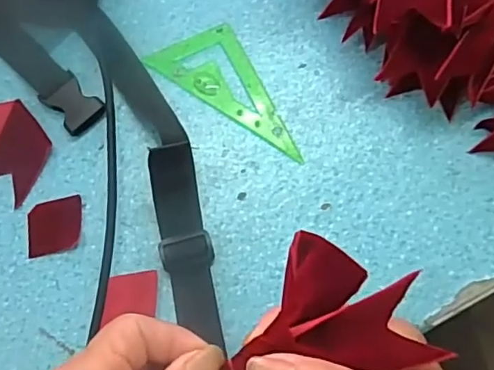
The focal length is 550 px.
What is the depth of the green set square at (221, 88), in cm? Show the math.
Opposite edges: (144, 58), (304, 161)
True span ≈ 12.8 cm
Span in pixels = √((304 - 144)² + (161 - 58)²) = 190 px
Depth = focal length · true span / span in pixels = 550 · 12.8 / 190 = 37.1 cm
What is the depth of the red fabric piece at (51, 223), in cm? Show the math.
Opposite edges: (54, 199), (54, 254)
True span ≈ 3.5 cm
Span in pixels = 254 - 199 = 55 px
Depth = focal length · true span / span in pixels = 550 · 3.5 / 55 = 35.0 cm
